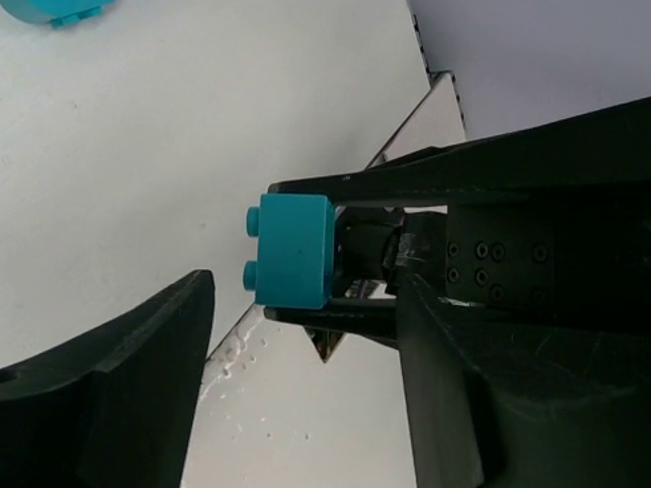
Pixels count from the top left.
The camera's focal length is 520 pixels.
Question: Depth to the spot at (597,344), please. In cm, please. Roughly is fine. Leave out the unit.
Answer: 14

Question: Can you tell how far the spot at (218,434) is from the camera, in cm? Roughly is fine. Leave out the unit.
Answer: 45

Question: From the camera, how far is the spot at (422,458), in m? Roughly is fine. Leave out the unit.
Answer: 0.11

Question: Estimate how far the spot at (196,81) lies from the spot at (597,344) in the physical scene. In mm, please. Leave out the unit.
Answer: 333

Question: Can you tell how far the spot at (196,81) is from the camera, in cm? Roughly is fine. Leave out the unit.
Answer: 38

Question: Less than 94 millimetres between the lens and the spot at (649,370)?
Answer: No

